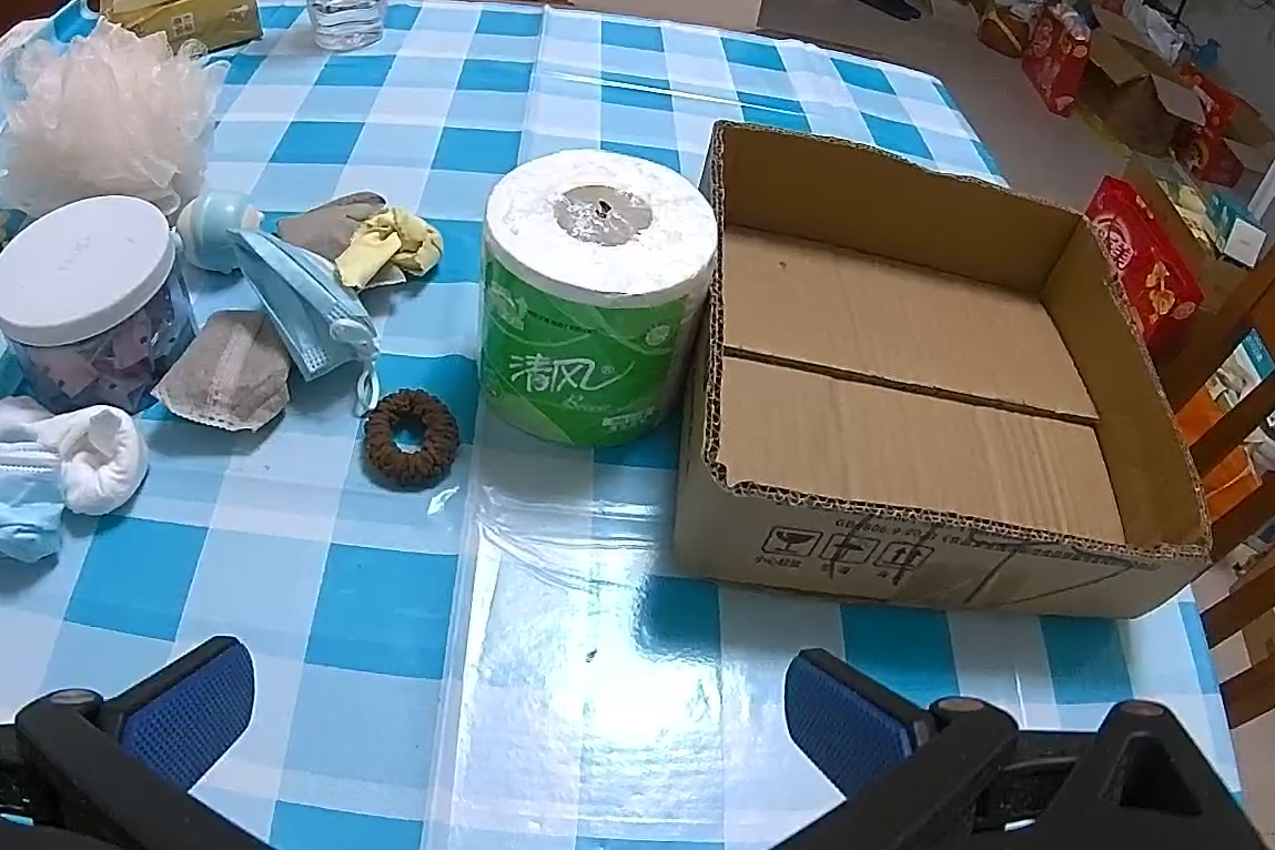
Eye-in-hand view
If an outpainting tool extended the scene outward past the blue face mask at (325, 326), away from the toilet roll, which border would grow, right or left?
left
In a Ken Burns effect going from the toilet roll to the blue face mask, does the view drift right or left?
left
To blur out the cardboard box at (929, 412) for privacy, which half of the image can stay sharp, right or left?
left
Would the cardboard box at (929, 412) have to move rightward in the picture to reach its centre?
no
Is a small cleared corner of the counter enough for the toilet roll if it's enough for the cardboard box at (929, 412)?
yes
